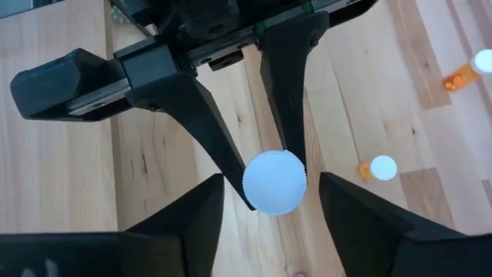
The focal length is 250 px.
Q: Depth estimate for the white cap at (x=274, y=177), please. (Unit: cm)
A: 10.2 cm, roughly.
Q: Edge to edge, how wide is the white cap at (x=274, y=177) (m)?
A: About 0.026 m across.
